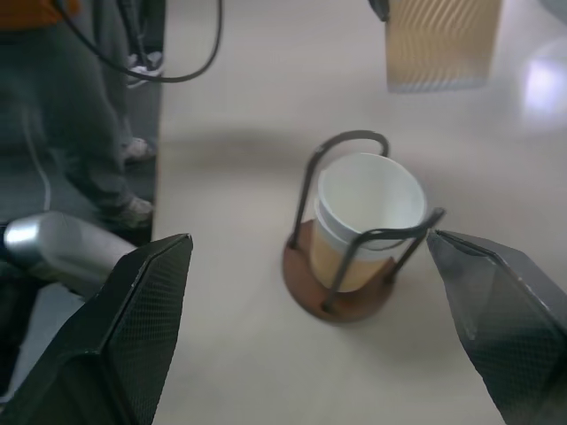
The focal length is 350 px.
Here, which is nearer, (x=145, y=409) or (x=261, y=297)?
(x=145, y=409)

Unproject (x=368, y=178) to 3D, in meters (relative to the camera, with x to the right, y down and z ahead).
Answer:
(0.062, -0.024, 0.244)

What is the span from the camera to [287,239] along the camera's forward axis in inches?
12.92

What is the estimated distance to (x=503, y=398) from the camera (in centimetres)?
7.1

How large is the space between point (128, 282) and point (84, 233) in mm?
432

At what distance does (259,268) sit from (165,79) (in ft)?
0.979

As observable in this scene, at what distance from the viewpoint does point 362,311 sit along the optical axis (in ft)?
0.954

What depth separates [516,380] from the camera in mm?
67

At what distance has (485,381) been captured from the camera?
0.076m

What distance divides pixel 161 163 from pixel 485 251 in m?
0.358

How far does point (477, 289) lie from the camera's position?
7.8 centimetres

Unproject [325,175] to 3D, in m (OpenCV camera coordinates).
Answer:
(0.031, -0.025, 0.237)

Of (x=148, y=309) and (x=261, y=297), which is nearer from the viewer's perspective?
(x=148, y=309)

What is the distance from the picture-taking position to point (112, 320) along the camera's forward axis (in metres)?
0.060

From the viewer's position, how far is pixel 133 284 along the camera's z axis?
0.068m

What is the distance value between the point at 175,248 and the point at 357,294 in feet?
0.777

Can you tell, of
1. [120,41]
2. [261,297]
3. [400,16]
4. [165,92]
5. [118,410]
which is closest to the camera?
[118,410]

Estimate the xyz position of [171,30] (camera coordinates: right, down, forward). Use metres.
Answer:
(-0.163, -0.276, 0.524)

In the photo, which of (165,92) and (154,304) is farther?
(165,92)

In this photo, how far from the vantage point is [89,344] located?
0.185 ft

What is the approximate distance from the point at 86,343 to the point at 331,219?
0.178 meters

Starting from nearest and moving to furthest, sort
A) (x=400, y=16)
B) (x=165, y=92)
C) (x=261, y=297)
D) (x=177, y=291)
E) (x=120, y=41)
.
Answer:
(x=177, y=291) → (x=400, y=16) → (x=261, y=297) → (x=165, y=92) → (x=120, y=41)
